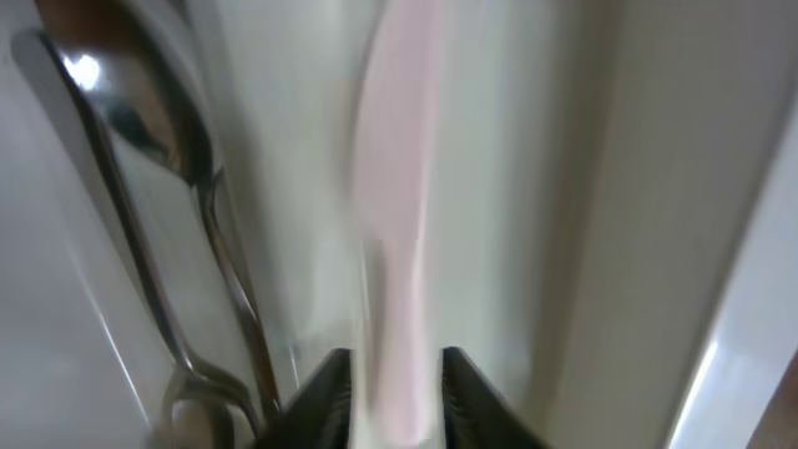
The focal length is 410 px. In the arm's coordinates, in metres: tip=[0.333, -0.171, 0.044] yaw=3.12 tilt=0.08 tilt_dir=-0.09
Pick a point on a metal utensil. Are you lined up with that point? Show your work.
Metal utensil: at (129, 85)
Spot straight below the gripper: (410, 257)
Offset right in the picture ≈ -0.083 m
Offset up in the picture ≈ 0.057 m
Picture right, in the arm's axes = (cos(yaw), sin(yaw)) = (cos(3.12), sin(3.12)) = (-1.000, 0.022)
Picture up, in the arm's axes = (-sin(yaw), cos(yaw)) = (-0.022, -1.000)
Move = offset right × picture right + offset up × picture up = -0.083 × (-1.000, 0.022) + 0.057 × (-0.022, -1.000) = (0.082, -0.059) m
Goal = tip + move = (0.333, -0.171) + (0.082, -0.059) = (0.415, -0.230) m
Length of the move = √(0.082² + (-0.059)²) = 0.101 m
Lined up (within 0.02 m)? 0.101 ≥ 0.02, so no
